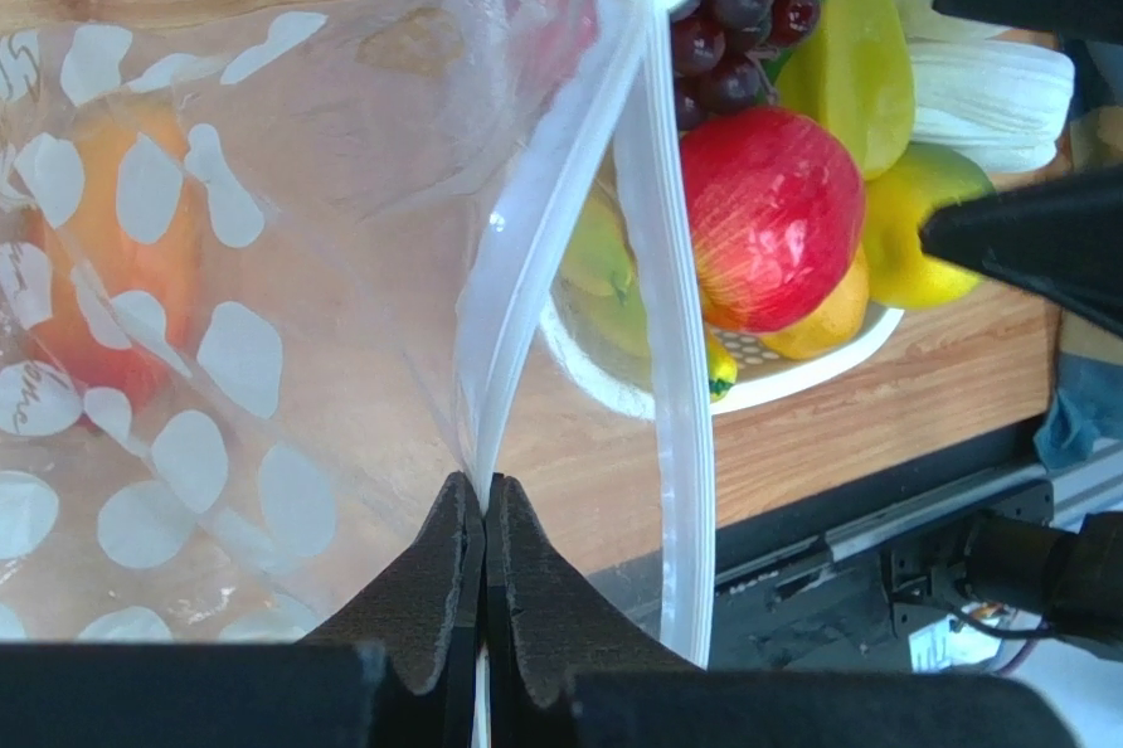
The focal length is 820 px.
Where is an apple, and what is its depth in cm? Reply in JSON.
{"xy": [766, 166], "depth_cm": 27.3}
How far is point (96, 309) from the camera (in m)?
0.27
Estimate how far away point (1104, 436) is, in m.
0.66
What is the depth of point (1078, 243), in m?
0.16
